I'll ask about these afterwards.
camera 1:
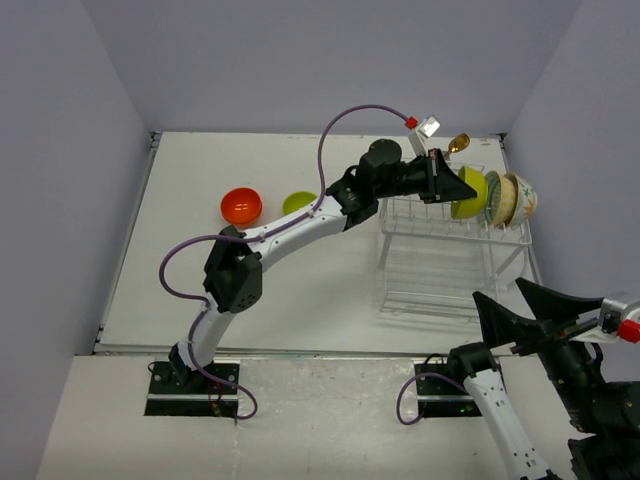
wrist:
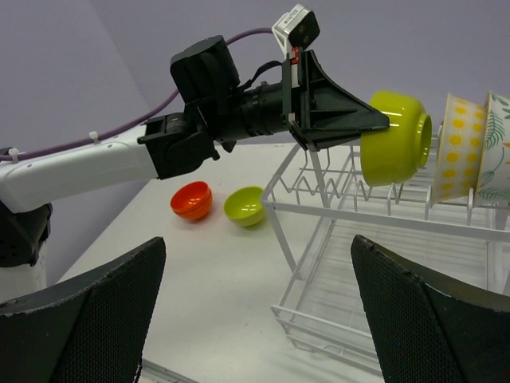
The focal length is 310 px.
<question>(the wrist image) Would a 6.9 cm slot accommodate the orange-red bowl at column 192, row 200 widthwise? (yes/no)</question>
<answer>No.</answer>
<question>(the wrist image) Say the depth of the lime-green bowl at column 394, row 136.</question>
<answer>31.8 cm.</answer>
